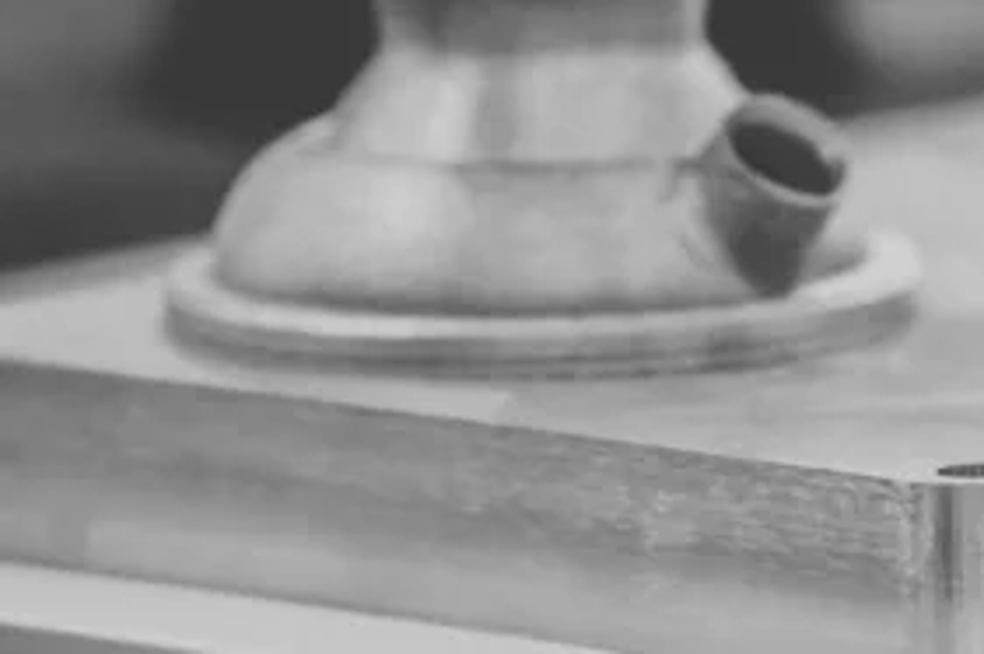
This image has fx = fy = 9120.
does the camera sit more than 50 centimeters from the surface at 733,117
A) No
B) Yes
B) Yes
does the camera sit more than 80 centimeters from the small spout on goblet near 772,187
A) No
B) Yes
B) Yes
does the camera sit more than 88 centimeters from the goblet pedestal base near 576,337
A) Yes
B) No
A) Yes
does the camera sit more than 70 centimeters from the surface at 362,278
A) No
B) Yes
B) Yes
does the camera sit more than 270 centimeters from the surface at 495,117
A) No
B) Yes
A) No
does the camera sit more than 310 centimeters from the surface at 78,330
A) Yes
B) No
B) No
